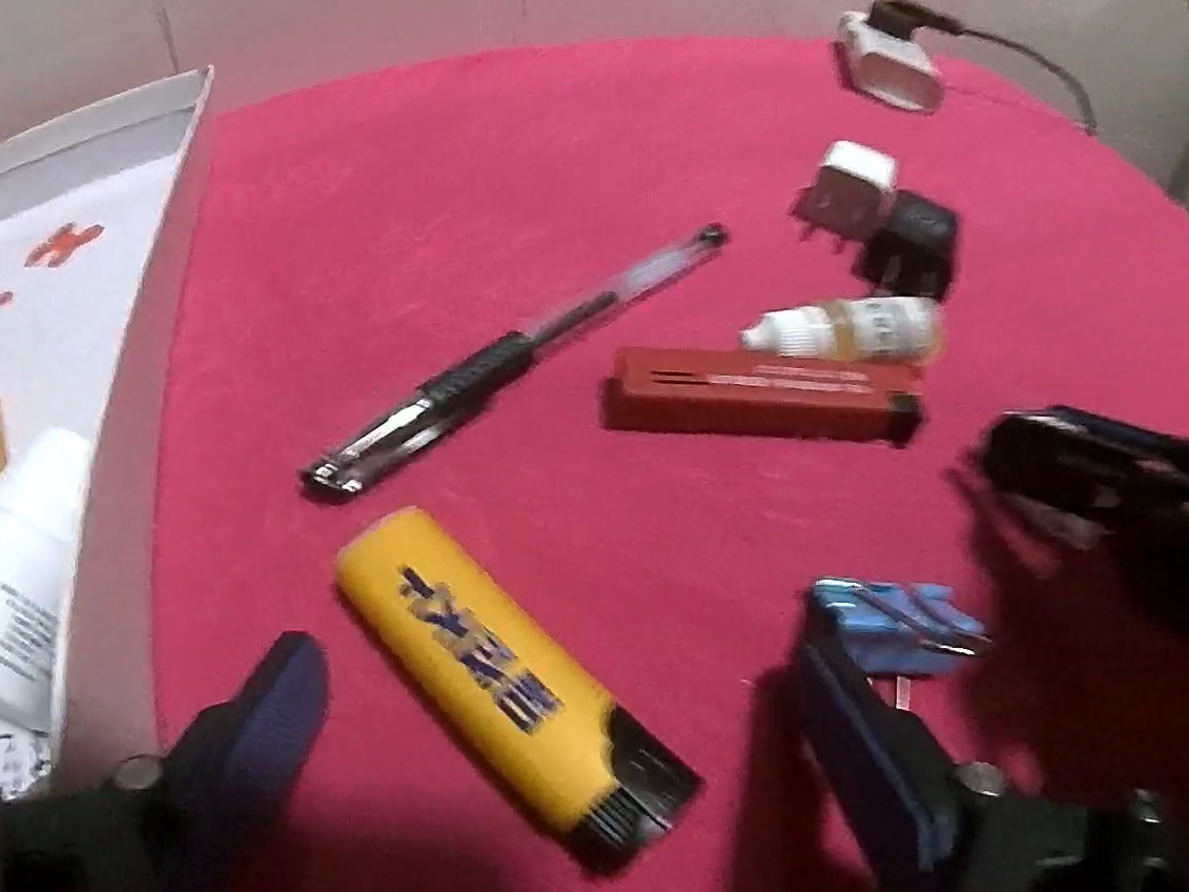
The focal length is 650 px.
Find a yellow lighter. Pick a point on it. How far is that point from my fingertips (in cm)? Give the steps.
Where the fingertips would meet: at (555, 647), depth: about 13.1 cm
Yellow lighter: at (597, 779), depth: about 9.7 cm
Ahead = object depth - fingertip depth = 9.7 - 13.1 = -3.4 cm
Right of the fingertips: about 0.7 cm
Down from the fingertips: about 1.4 cm
Total distance = sqrt(ahead^2 + right^2 + down^2) = sqrt((-3.4)^2 + 0.7^2 + 1.4^2) = 3.7 cm
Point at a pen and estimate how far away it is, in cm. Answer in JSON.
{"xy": [457, 394], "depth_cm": 15.0}
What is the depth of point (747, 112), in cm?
27.1
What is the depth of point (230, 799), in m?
0.073
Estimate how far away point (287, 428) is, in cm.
15.3
